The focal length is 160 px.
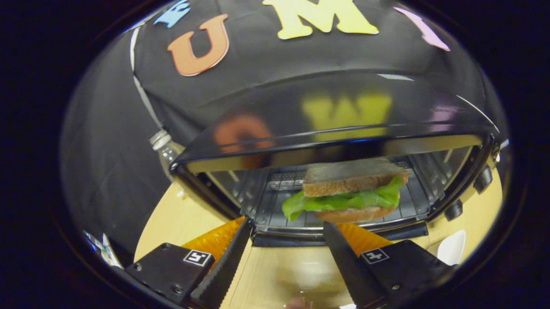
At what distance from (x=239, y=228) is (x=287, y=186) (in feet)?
0.421

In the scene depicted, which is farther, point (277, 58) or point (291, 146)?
point (277, 58)

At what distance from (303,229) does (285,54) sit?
50.7 cm

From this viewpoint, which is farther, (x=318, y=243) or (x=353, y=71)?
(x=353, y=71)

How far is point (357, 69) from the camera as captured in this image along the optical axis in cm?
35.3

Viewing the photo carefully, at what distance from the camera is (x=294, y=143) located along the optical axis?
0.286 ft

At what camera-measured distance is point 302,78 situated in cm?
41.7

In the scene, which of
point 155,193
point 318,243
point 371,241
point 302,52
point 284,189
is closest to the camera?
point 371,241

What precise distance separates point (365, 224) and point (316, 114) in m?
0.167

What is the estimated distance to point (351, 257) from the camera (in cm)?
6.3

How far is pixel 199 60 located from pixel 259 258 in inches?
27.26

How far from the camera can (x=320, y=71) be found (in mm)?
390

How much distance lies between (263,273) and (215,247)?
0.152 meters

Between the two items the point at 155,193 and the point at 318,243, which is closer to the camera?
the point at 318,243

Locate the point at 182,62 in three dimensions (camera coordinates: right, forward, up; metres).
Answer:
(-0.384, 0.419, 0.438)

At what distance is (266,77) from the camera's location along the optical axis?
435mm

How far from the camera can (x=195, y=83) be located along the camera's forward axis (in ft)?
1.583

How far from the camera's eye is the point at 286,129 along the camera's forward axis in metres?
0.108

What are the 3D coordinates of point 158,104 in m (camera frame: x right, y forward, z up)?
(-0.597, 0.565, 0.299)

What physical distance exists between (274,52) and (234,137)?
1.418 ft

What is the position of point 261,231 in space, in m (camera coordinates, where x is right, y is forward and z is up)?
(-0.021, 0.195, -0.127)

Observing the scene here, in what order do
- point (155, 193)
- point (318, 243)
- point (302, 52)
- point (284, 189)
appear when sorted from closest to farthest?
point (318, 243), point (284, 189), point (302, 52), point (155, 193)

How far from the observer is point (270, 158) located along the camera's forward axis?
0.091 metres
